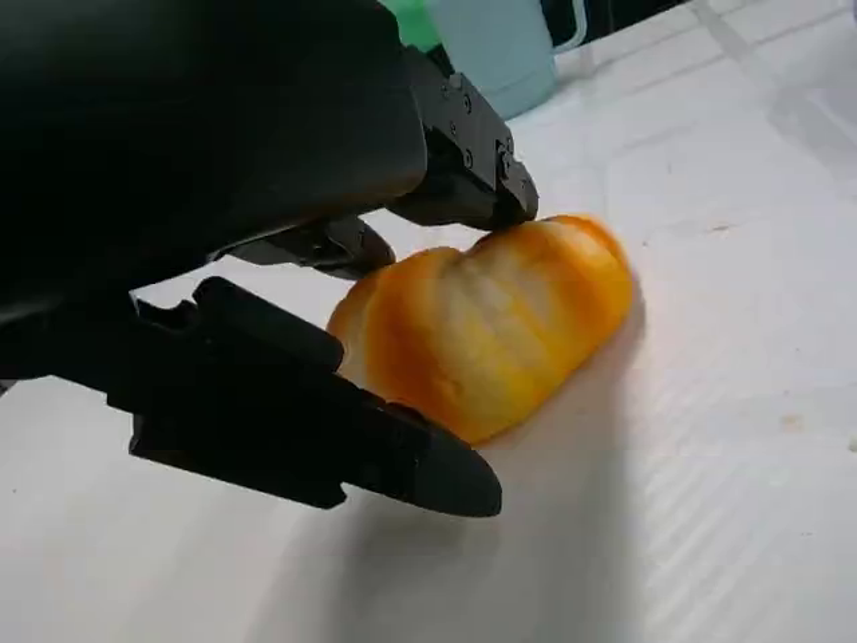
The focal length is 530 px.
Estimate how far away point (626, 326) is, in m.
0.173
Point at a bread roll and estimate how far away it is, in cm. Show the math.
Position in the image: (469, 338)
Edge pixels: (453, 249), (528, 416)
Size in the image = sqrt((528 - 453)**2 + (416 - 249)**2) = 183 px
Real size ~ 5.2 cm
Depth = focal length * real size / size in the image = 530 * 5.2 / 183 = 15.1 cm
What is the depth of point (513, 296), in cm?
14.6
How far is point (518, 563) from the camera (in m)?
0.126
